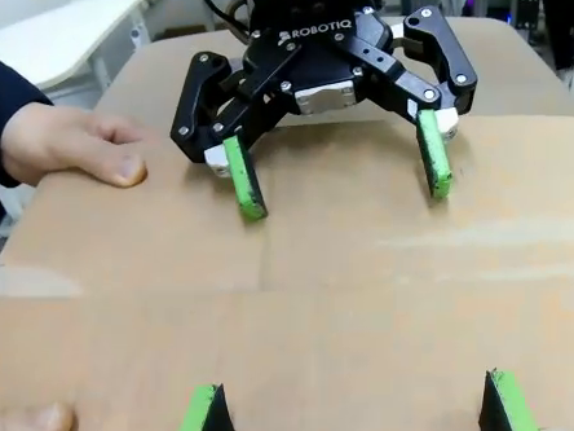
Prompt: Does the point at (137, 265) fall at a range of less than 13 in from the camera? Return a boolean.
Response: true

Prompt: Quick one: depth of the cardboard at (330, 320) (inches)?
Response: About 7.0 in.

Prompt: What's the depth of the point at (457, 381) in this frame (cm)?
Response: The depth is 15.0 cm.

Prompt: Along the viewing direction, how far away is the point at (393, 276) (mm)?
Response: That's 189 mm.

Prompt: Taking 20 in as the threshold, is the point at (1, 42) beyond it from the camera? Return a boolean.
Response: true

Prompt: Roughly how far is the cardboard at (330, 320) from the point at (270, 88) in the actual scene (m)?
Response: About 0.125 m apart.

